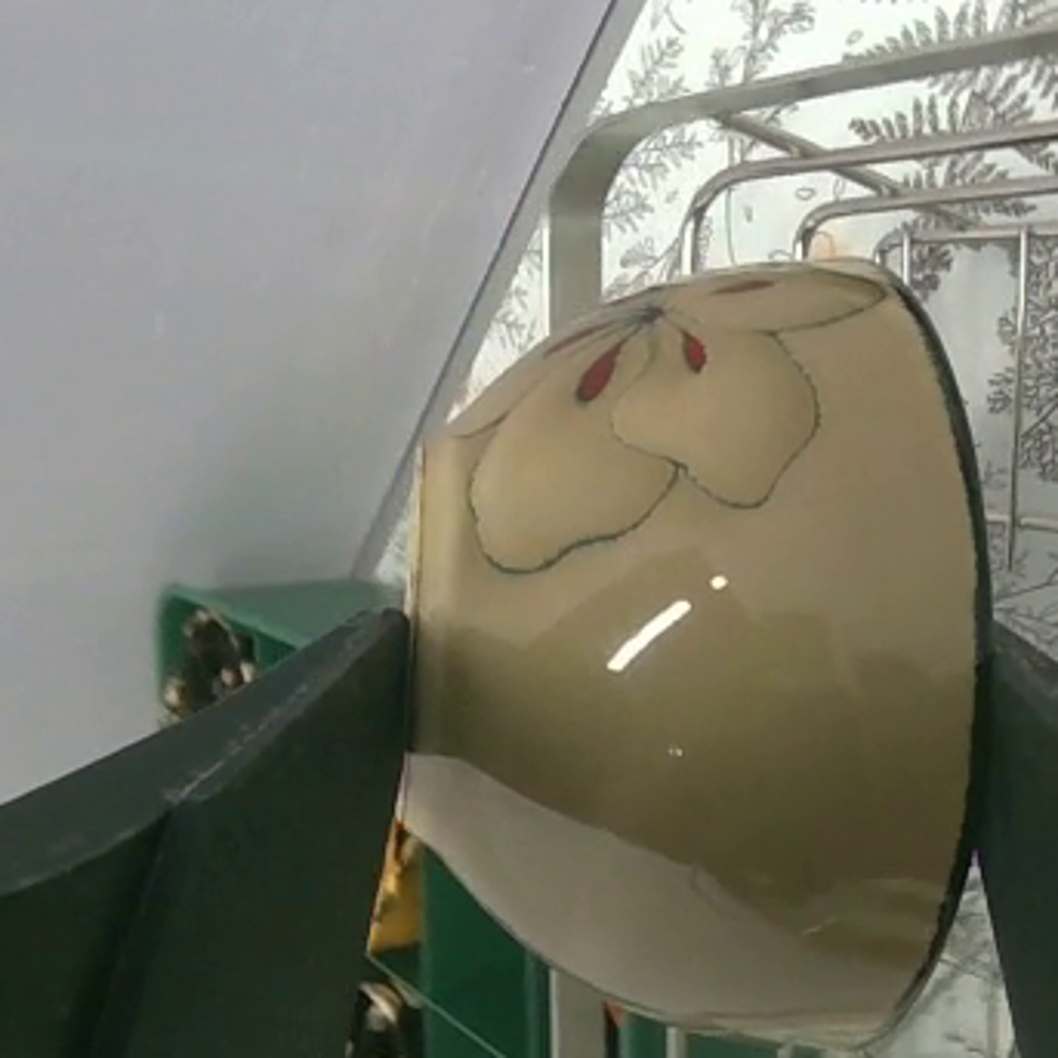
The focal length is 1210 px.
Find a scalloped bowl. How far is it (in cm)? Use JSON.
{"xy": [698, 593], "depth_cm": 13.2}
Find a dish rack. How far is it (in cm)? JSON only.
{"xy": [905, 205], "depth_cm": 31.2}
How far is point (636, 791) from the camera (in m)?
0.132
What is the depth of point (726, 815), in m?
0.130
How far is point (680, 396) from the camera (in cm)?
14.7
